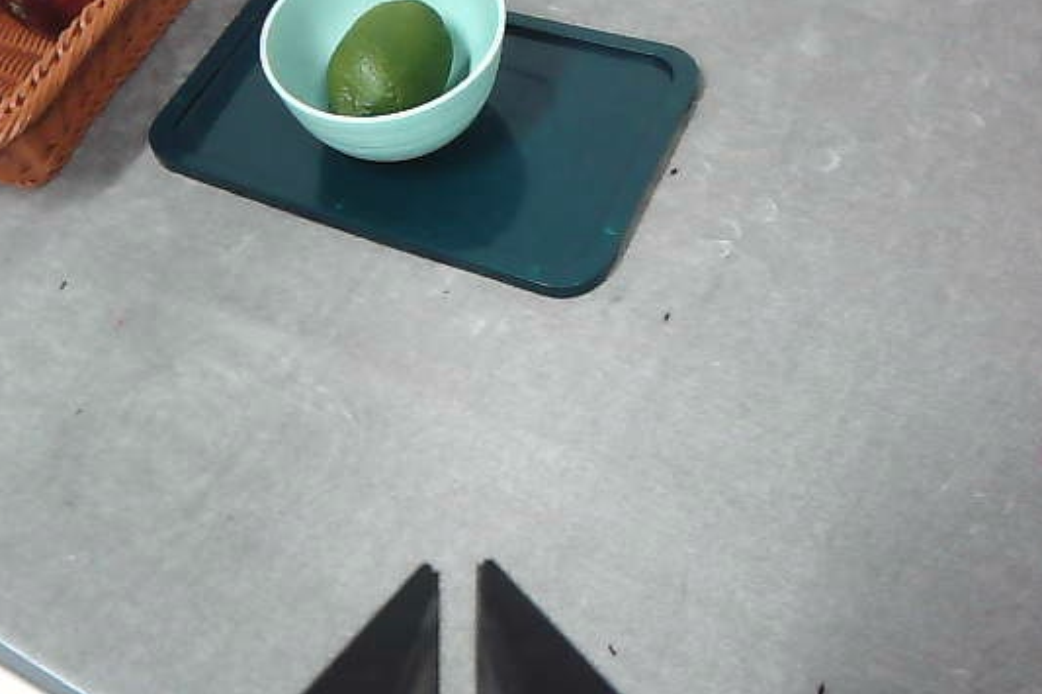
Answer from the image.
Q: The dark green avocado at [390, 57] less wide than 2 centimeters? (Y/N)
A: N
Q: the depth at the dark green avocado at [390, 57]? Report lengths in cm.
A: 41.0 centimeters, roughly.
